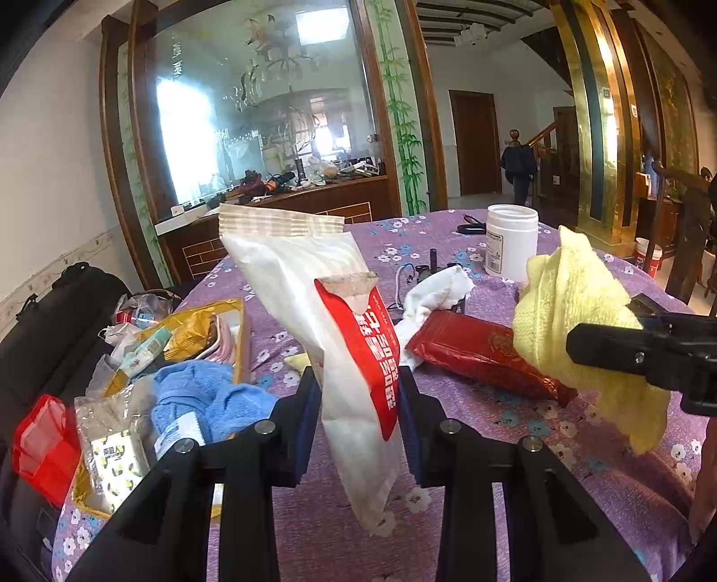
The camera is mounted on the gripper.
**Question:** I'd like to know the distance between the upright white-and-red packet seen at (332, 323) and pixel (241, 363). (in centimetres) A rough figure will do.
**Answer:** 20cm.

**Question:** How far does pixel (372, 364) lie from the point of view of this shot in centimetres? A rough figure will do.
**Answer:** 9cm.

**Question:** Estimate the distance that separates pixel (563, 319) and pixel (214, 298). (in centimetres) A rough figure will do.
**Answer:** 52cm.

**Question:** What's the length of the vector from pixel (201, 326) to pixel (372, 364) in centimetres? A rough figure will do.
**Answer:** 28cm.

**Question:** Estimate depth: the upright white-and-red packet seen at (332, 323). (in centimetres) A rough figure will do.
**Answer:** 9cm.

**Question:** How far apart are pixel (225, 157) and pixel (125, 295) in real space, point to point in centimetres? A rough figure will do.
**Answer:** 87cm.

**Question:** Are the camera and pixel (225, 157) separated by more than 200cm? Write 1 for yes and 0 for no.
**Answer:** 0

